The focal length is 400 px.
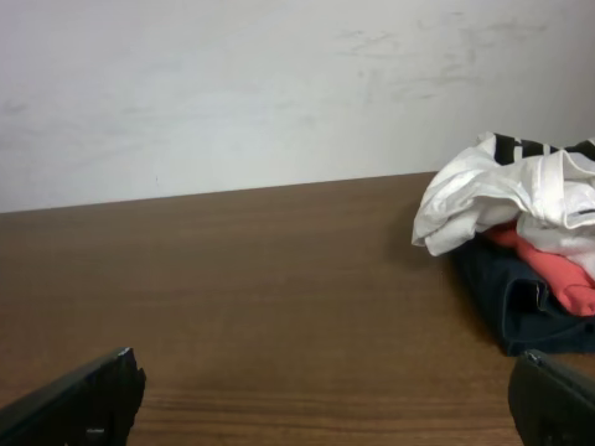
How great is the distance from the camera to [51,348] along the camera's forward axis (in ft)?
1.319

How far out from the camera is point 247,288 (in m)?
0.431

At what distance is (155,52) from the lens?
22.80 inches

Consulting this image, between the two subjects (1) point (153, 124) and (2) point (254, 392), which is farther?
(1) point (153, 124)

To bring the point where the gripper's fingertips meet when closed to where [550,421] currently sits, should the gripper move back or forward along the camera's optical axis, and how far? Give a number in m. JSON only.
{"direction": "back", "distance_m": 0.018}

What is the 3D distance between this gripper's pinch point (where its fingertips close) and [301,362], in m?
0.246

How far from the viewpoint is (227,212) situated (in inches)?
23.83

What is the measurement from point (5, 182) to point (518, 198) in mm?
804

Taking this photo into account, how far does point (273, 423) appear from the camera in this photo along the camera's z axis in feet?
0.937

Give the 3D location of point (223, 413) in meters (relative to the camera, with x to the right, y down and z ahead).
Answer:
(-0.054, 0.141, 0.301)

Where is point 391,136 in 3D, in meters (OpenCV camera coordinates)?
(0.140, -0.128, 0.591)

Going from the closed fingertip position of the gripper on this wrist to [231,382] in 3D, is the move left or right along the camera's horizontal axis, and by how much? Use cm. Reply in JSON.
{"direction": "left", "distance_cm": 5.9}

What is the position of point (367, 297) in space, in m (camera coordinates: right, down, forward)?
(0.068, 0.072, 0.382)

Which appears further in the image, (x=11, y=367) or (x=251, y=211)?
(x=251, y=211)

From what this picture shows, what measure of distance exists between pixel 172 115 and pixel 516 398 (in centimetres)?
61.9

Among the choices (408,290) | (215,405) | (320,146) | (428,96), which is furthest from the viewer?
(320,146)

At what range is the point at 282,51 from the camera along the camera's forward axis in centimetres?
55.3

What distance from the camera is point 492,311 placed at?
0.982ft

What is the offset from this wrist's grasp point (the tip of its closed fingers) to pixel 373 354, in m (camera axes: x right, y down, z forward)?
(0.056, 0.072, 0.227)

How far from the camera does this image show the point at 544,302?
0.923ft

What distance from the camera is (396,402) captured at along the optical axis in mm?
279

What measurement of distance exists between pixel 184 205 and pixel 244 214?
12.7 cm

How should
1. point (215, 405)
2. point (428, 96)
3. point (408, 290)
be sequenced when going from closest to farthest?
1. point (215, 405)
2. point (408, 290)
3. point (428, 96)

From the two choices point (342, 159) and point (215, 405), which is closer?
point (215, 405)

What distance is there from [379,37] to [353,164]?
183 millimetres

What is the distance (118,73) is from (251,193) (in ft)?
0.850

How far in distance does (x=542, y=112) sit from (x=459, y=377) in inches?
17.07
